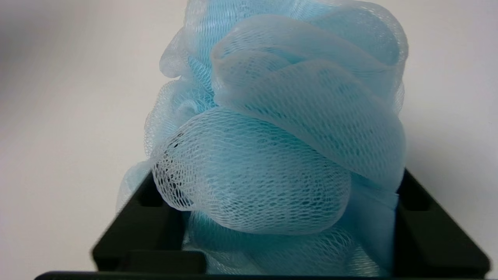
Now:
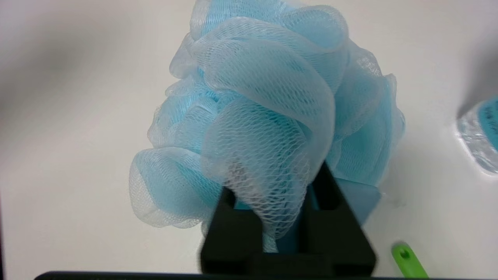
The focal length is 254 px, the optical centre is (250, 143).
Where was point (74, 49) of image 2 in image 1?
[17, 29]
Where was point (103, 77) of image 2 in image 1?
[52, 67]
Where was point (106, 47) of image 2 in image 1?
[58, 28]
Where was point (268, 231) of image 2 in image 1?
moved
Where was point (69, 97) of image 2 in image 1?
[5, 92]
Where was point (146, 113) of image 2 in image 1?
[103, 115]
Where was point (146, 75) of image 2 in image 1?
[107, 65]
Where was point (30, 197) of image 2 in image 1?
out of view
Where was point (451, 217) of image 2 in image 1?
out of view
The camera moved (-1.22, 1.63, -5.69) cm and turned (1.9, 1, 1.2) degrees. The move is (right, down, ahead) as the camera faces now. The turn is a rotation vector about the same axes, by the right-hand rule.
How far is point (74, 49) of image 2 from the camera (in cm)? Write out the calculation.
Match in image 1: (17, 29)
Lens distortion: small
Without the rotation = (17, 29) rotated by (-1.9, -1, -1.2) degrees = (10, 42)
Shift in x = 10 − 74 = -64 px
Pixels from centre = 10 − 250 = -240 px
Depth = (focal length × move right − pixels from centre × move ahead) ÷ shift = (254 × (-1.22) − (-240) × (-5.69)) ÷ (-64) = (-309.88 − 1365.6) ÷ (-64) = -1675.48 ÷ (-64) = 26.2 cm
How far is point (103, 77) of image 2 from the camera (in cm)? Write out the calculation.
Match in image 1: (52, 67)
Lens distortion: small
Without the rotation = (52, 67) rotated by (-1.9, -1, -1.2) degrees = (45, 79)
Shift in x = 45 − 103 = -58 px
Pixels from centre = 45 − 250 = -205 px
Depth = (focal length × move right − pixels from centre × move ahead) ÷ shift = (254 × (-1.22) − (-205) × (-5.69)) ÷ (-58) = (-309.88 − 1166.45) ÷ (-58) = -1476.33 ÷ (-58) = 25.5 cm
